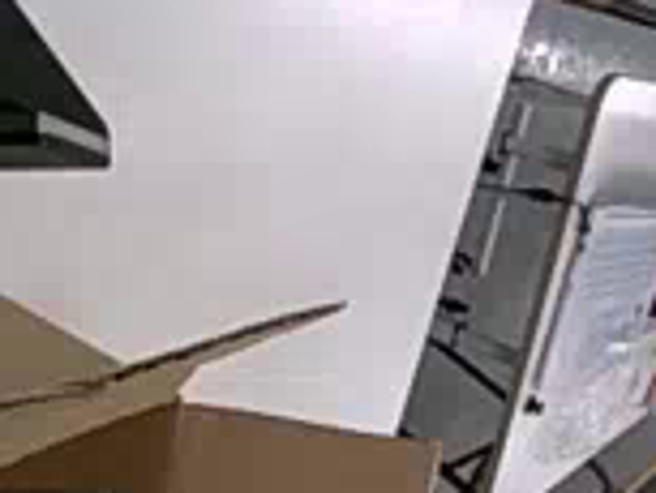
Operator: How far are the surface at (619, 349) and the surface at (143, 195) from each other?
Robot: 97.6 cm
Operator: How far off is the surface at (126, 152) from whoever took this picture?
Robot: 36.0 cm
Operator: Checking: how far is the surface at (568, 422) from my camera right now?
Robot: 124.0 cm
